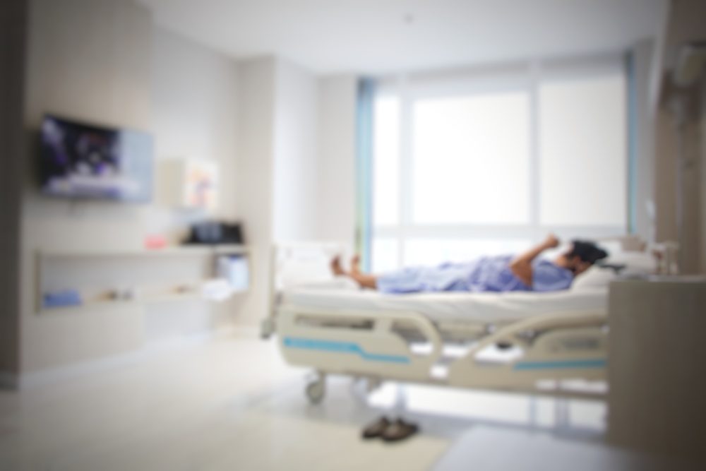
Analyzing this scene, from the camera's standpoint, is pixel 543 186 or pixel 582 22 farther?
pixel 543 186

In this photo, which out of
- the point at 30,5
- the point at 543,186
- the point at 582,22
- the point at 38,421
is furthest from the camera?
the point at 543,186

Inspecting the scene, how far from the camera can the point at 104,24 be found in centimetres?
365

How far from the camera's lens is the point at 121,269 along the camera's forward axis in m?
3.94

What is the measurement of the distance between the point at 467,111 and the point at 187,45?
2755mm

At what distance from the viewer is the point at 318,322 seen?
285 centimetres

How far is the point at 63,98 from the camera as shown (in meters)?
3.41

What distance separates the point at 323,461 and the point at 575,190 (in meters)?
3.78

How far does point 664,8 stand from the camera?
2.72 m

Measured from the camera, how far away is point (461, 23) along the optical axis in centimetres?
417

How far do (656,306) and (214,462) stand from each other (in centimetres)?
171

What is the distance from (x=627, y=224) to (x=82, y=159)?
14.5ft

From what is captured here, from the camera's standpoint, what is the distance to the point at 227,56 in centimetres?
504

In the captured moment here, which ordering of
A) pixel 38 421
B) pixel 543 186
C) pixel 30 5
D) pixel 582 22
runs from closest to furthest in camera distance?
pixel 38 421, pixel 30 5, pixel 582 22, pixel 543 186

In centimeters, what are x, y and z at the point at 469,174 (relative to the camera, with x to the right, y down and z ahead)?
(117, -62, 520)

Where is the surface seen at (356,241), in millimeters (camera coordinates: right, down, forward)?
(41, 60, 5469)

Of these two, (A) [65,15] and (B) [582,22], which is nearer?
(A) [65,15]

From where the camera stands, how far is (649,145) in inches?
177

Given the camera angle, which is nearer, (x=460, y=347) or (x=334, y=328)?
(x=334, y=328)

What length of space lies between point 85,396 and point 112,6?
105 inches

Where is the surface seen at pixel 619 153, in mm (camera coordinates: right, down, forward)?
(2426, -745, 4711)

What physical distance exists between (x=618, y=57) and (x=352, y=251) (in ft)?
10.2

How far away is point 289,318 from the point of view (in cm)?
278
